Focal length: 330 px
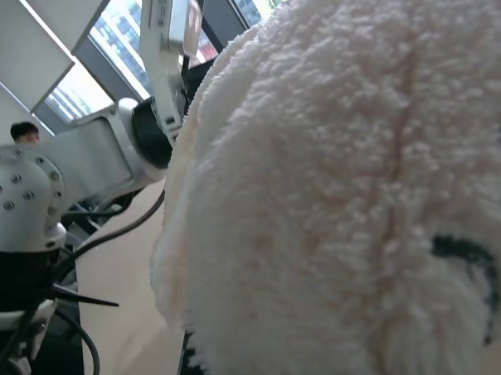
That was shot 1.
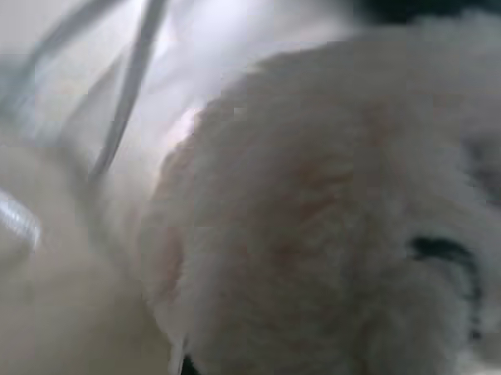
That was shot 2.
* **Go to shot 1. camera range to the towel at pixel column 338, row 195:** 2.8 inches
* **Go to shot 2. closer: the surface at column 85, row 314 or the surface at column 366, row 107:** the surface at column 366, row 107
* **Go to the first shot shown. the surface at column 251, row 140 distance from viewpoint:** 3.1 inches
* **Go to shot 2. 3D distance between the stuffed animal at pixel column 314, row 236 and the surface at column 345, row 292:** 0.5 inches
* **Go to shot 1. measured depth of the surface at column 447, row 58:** 2.7 inches
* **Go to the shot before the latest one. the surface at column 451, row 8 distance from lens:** 2.7 inches
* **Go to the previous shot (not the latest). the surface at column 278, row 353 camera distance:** 2.7 inches
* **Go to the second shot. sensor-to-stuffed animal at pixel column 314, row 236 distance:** 2.9 inches
